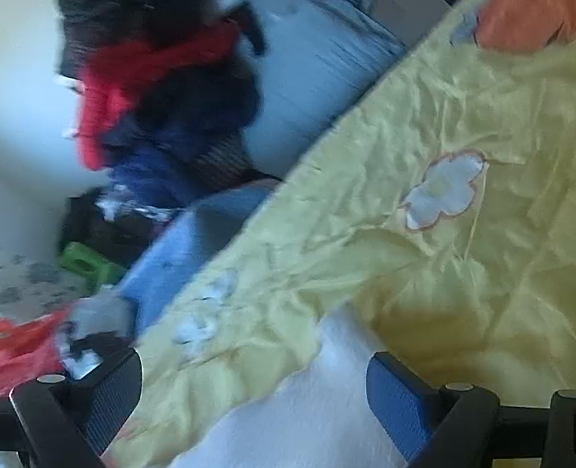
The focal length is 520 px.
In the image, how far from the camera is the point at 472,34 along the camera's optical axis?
363 millimetres

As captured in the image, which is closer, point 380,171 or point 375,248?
point 375,248

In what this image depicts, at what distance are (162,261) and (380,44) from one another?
1.058 meters

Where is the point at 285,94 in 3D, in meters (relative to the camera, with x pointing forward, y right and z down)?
(1.547, -0.004, -0.425)

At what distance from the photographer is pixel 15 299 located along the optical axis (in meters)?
2.039

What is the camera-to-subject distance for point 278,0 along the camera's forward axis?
1.525 m

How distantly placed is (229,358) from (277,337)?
0.062 meters

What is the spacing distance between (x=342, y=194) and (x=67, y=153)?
2.491 m

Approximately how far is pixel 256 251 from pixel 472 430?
399mm

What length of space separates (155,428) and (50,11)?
217.2 cm

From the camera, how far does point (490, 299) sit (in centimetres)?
22.1

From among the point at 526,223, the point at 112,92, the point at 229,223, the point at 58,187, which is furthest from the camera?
the point at 58,187

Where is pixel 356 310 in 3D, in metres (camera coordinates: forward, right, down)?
(0.297, 0.039, 0.044)

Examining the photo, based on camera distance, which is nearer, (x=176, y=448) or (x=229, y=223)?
(x=176, y=448)

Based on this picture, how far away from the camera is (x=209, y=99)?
4.843 ft

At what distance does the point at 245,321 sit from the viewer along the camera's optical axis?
40.5 centimetres

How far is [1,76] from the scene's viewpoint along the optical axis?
2251 mm

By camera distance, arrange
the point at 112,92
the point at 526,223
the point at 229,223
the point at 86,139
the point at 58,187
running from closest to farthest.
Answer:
the point at 526,223
the point at 229,223
the point at 112,92
the point at 86,139
the point at 58,187

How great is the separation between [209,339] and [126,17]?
142.7 centimetres

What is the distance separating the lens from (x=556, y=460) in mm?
65

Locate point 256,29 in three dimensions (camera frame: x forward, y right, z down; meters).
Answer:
(1.570, -0.094, -0.651)

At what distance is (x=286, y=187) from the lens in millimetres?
503

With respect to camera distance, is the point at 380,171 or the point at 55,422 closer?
the point at 55,422
